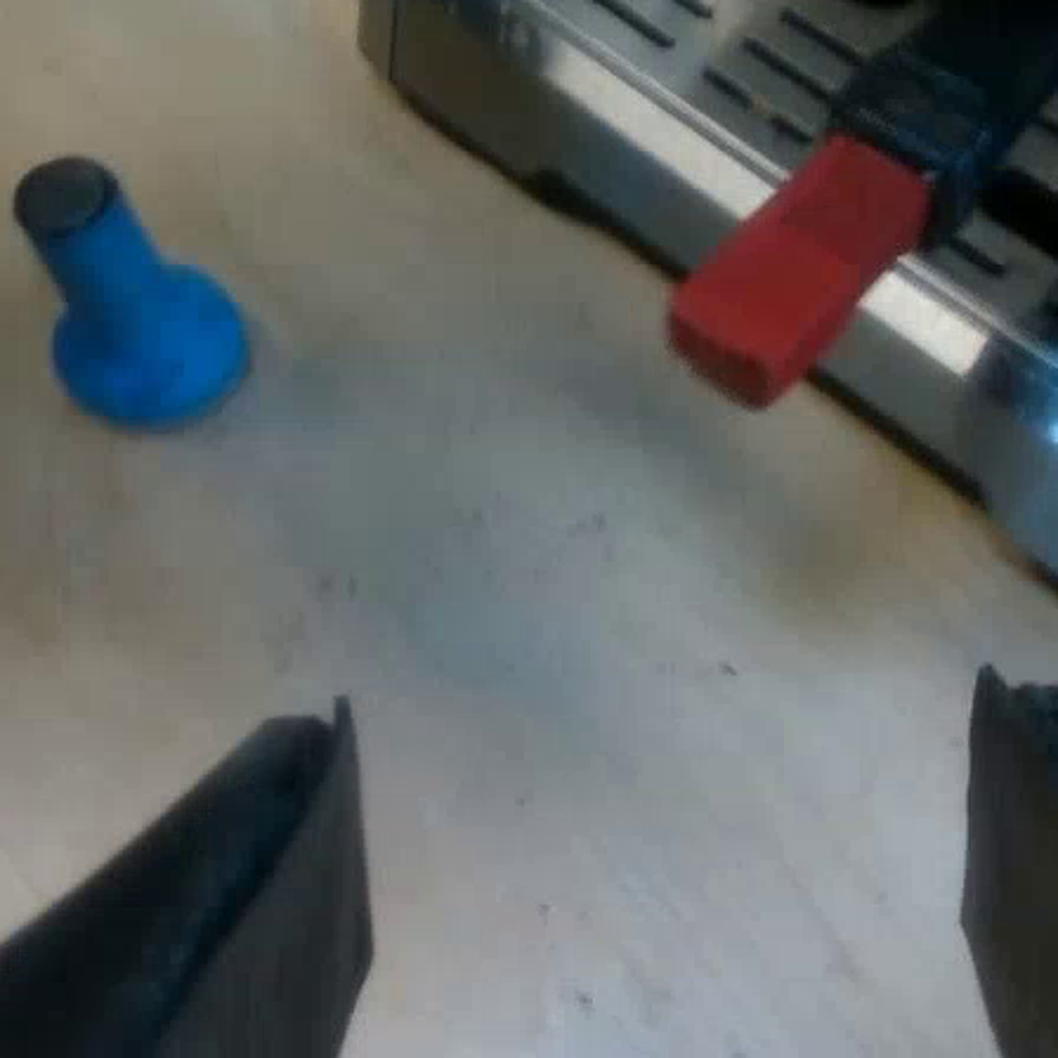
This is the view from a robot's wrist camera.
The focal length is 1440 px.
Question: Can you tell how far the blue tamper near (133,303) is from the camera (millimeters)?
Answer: about 364 mm

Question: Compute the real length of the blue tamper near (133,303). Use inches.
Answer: about 2.9 in

